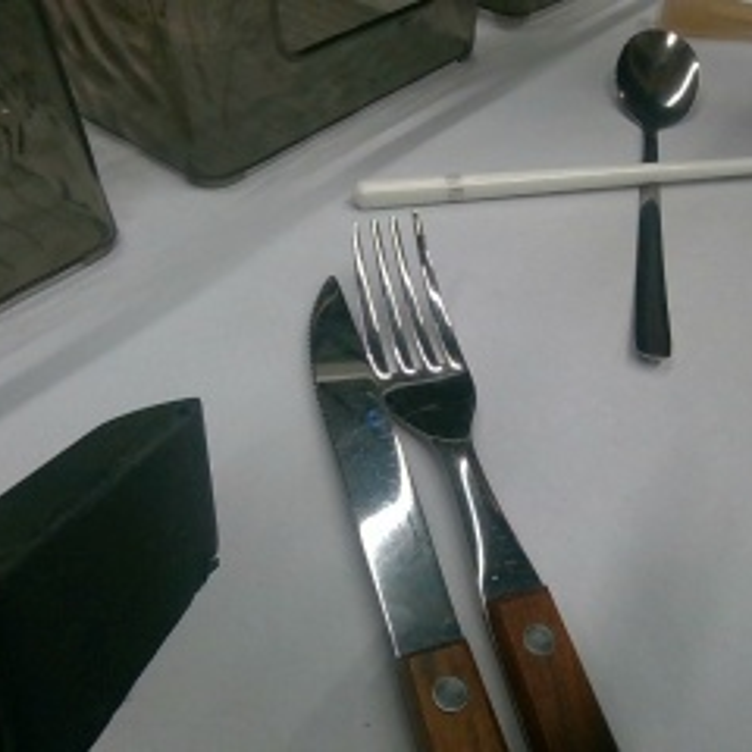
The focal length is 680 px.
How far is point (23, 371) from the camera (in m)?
0.165
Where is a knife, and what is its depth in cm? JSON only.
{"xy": [452, 719], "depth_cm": 11.4}
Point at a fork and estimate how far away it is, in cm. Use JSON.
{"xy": [418, 361], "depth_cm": 17.7}
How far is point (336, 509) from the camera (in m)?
0.150
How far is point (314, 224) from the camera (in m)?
0.213
